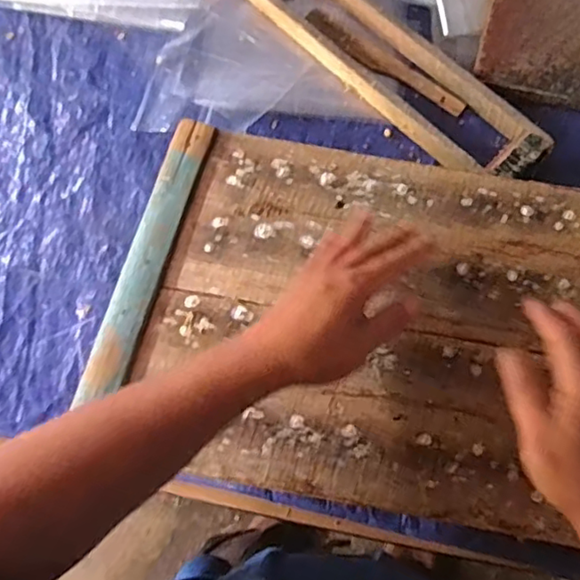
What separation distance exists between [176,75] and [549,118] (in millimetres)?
425

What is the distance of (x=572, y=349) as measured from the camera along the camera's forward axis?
386mm

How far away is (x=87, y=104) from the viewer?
2.440 ft

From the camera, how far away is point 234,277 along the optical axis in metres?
0.56

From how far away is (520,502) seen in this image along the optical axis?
1.468ft

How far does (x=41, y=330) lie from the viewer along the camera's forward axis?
65.8 cm

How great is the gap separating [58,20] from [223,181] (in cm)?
35.4

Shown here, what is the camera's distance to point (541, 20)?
639 millimetres

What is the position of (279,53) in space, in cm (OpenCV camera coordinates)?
(-0.3, -27.8, 72.1)

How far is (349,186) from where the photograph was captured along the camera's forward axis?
57.3cm

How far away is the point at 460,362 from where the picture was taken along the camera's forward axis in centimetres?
49.7

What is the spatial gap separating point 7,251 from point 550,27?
631 millimetres

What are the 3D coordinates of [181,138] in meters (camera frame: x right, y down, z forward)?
(-0.095, -0.147, 0.614)

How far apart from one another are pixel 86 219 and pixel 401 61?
15.12 inches

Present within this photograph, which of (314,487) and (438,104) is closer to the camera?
(314,487)

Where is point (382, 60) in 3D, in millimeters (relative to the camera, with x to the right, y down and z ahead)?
(114, -267, 686)

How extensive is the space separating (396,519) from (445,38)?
53.1 centimetres

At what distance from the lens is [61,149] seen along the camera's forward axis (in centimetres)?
73.0

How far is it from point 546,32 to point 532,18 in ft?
0.08
